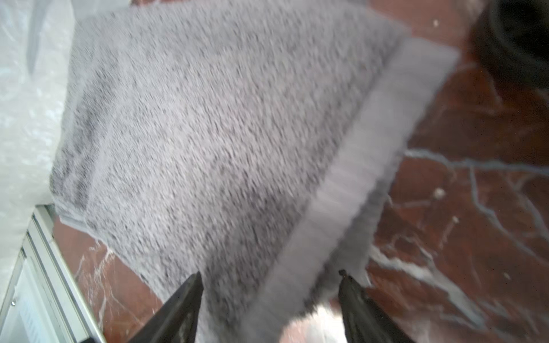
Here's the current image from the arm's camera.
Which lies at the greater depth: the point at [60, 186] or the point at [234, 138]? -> point at [60, 186]
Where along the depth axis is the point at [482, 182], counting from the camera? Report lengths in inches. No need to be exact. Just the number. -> 4
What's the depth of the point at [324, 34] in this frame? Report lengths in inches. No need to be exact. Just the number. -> 3
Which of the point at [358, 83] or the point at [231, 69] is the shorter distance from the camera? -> point at [358, 83]
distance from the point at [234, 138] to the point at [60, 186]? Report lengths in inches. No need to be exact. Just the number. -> 9
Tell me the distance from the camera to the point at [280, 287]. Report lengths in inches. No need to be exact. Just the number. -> 3
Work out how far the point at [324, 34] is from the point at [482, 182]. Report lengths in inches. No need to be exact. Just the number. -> 4
